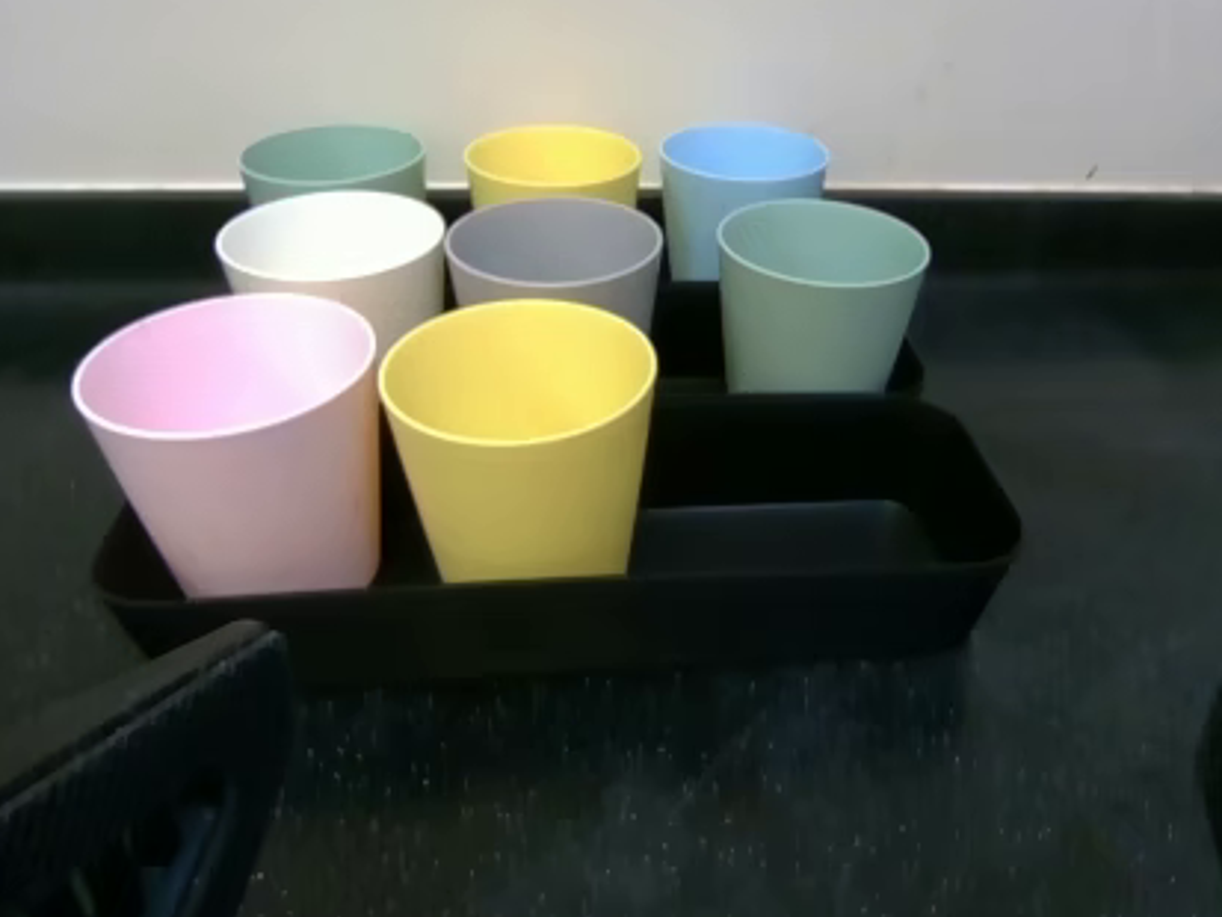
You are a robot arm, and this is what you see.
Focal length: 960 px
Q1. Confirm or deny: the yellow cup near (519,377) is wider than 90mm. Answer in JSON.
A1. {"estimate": false}

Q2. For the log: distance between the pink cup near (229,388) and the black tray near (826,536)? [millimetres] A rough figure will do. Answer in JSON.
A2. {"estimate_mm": 198}

